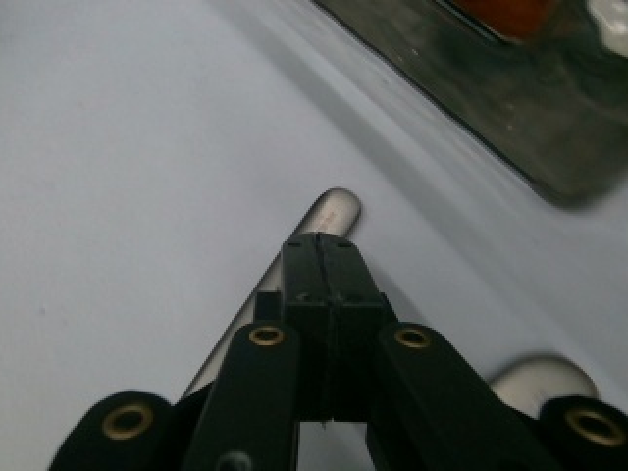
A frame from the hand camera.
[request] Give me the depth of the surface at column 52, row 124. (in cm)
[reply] In camera coordinates, the surface at column 52, row 124 has a depth of 13.8cm.
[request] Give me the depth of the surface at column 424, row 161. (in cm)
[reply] In camera coordinates, the surface at column 424, row 161 has a depth of 13.1cm.
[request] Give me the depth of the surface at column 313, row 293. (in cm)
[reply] In camera coordinates, the surface at column 313, row 293 has a depth of 7.6cm.
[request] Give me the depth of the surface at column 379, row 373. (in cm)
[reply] In camera coordinates, the surface at column 379, row 373 has a depth of 6.8cm.
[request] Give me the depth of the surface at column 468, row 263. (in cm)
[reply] In camera coordinates, the surface at column 468, row 263 has a depth of 11.7cm.
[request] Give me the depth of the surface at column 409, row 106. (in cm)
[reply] In camera coordinates, the surface at column 409, row 106 has a depth of 13.9cm.
